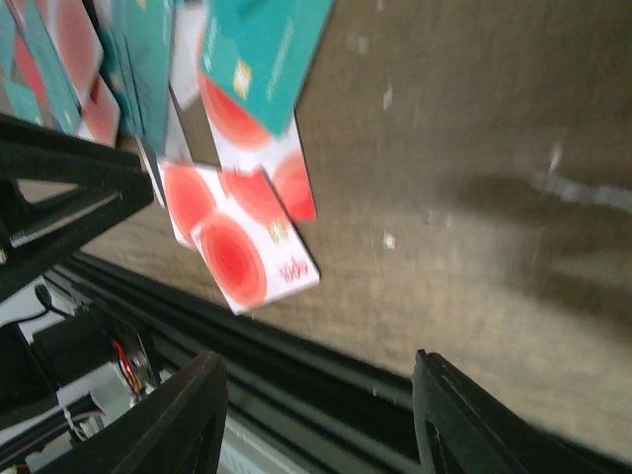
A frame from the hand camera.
Which direction, left or right, do you sweep the red circle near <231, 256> to get it closer to the gripper, as the camera sees it? right
If the teal card near <262, 41> and the red circle were lined up directly in front of the lens without changing how far each is from it, which would be at least partly hidden, the teal card near <262, 41> or the red circle? the red circle
